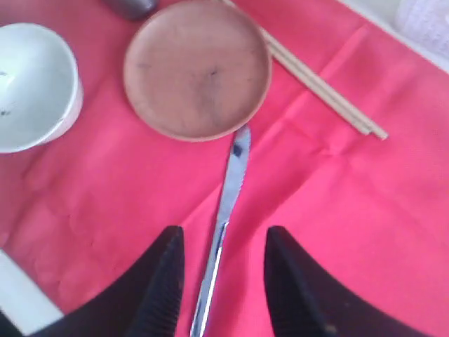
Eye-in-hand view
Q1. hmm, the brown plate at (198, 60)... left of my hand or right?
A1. Left.

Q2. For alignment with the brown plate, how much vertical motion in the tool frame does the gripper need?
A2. Up: 4.1 cm.

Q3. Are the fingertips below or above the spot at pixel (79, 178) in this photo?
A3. Below.

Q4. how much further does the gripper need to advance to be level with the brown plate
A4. 26.3 cm.

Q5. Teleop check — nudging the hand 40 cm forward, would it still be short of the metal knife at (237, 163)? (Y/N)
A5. N.

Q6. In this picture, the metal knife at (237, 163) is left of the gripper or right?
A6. Right.

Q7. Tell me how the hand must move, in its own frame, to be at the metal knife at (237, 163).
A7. Right: 1.5 cm, down: 4.9 cm and forward: 20.5 cm.

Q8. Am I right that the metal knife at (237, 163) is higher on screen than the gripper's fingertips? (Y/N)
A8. Y.

